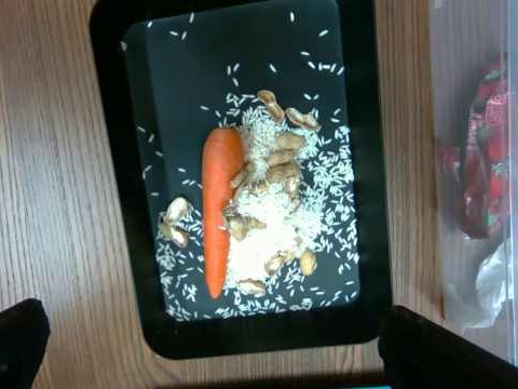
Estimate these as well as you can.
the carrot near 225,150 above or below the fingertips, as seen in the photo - Above
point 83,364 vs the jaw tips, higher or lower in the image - Lower
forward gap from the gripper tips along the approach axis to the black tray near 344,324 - 15 cm
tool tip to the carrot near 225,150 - 17 cm
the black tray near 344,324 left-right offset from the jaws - Right: 11 cm
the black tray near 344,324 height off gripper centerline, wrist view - Down: 15 cm
